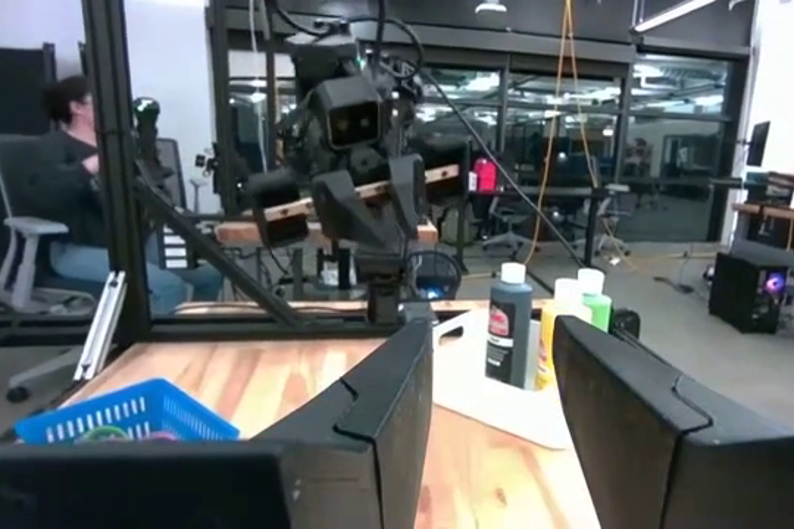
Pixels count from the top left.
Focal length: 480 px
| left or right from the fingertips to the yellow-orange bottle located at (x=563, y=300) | right |
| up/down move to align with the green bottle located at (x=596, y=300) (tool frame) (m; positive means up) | -0.16 |
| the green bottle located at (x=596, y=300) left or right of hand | right |
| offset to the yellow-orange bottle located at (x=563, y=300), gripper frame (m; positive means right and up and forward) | (0.09, -0.14, 0.32) |
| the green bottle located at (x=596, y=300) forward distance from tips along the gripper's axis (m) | 0.37 |
